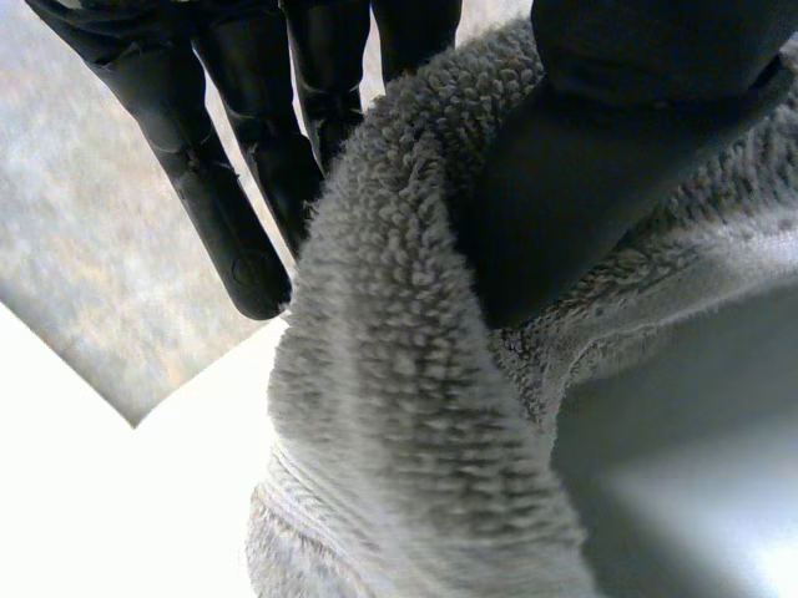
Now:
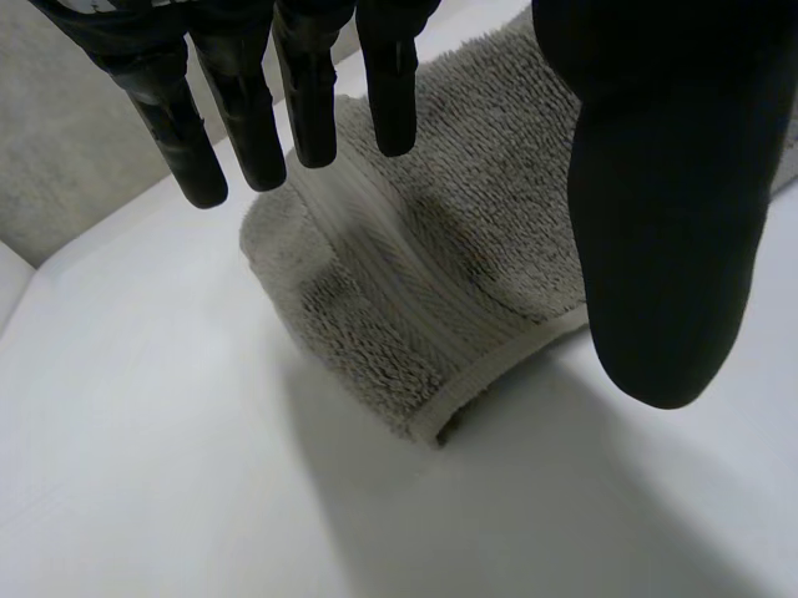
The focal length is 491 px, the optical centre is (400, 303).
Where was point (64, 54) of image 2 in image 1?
[175, 229]
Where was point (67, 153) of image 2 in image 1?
[171, 316]
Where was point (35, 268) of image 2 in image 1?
[133, 426]
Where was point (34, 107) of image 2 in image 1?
[146, 277]
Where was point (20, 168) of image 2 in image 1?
[130, 332]
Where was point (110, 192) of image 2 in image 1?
[207, 349]
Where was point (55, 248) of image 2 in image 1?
[153, 405]
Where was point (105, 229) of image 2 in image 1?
[198, 390]
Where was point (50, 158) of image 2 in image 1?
[156, 322]
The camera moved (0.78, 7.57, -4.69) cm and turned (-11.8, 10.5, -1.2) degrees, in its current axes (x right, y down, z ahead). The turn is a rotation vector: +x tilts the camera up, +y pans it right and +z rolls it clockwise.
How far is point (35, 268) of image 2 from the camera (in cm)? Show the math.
In image 1: (133, 426)
Lens distortion: small
With the camera's turn undone = (133, 426) rotated by (11.8, -10.5, 1.2) degrees = (11, 324)
Disparity in y = 324 - 268 = 56 px
Pixels from centre = 324 - 303 = 21 px
Depth = (focal length * move down - pixels from centre * move ahead) / disparity = (491 * 7.57 - 21 * (-4.69)) / 56 = (3716.87 - (-98.49)) / 56 = 3815.36 / 56 = 68.1 cm
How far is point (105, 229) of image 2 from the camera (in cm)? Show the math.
In image 1: (198, 390)
Lens distortion: small
With the camera's turn undone = (198, 390) rotated by (11.8, -10.5, 1.2) degrees = (86, 286)
Disparity in y = 286 - 229 = 57 px
Pixels from centre = 286 - 303 = -17 px
Depth = (focal length * move down - pixels from centre * move ahead) / disparity = (491 * 7.57 - (-17) * (-4.69)) / 57 = (3716.87 - 79.73) / 57 = 3637.14 / 57 = 63.8 cm
